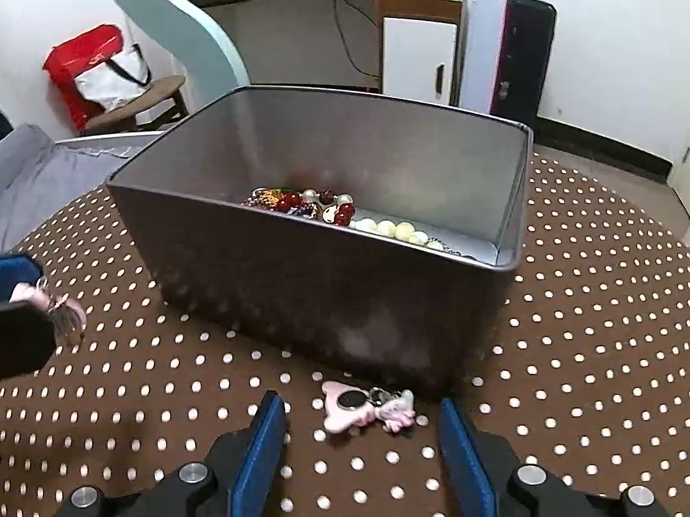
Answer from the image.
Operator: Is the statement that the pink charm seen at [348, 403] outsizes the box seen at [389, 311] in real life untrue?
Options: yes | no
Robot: yes
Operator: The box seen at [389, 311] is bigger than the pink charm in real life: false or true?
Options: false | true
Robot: true
